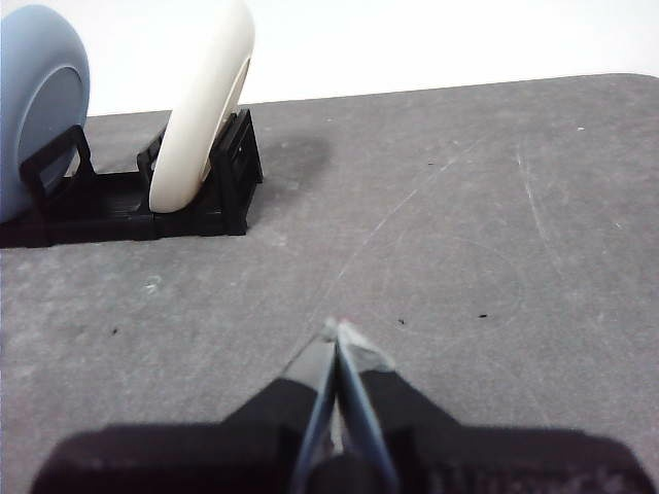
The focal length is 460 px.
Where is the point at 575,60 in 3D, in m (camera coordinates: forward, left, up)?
(0.718, -0.365, 0.286)

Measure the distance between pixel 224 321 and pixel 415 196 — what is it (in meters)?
0.223

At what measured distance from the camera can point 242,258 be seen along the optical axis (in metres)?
0.384

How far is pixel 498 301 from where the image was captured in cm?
31.4

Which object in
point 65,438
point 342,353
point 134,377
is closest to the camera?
point 342,353

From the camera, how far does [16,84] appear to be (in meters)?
0.346

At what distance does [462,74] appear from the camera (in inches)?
28.93

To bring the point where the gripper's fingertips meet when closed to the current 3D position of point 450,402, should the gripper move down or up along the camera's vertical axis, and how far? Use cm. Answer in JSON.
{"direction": "down", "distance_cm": 5.9}

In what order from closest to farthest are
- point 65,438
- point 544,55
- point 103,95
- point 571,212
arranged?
point 65,438
point 571,212
point 544,55
point 103,95

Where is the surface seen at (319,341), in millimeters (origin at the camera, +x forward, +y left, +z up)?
(115, 4, -24)

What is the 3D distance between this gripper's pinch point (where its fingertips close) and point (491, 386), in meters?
0.159

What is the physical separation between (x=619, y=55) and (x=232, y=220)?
66.2 cm

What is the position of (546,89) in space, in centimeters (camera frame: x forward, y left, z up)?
(68.5, -30.6, 23.0)

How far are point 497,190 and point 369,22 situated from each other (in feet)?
1.296

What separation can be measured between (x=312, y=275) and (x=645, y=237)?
0.259 m

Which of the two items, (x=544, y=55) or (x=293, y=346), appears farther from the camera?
(x=544, y=55)

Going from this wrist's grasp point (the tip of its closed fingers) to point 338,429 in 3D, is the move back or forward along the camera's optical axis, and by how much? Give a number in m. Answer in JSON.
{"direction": "forward", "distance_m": 0.101}

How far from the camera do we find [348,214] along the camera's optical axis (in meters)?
0.431

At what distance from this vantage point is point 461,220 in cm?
40.3

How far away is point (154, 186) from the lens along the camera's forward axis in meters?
0.358

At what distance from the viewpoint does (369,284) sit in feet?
1.121

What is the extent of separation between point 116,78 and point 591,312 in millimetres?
751

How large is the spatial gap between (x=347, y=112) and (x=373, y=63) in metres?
0.116

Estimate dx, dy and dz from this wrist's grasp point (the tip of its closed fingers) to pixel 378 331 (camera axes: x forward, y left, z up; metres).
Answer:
(0.166, -0.026, -0.030)

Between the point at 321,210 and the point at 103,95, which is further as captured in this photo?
the point at 103,95

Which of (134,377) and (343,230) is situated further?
(343,230)

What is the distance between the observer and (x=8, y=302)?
35.9cm
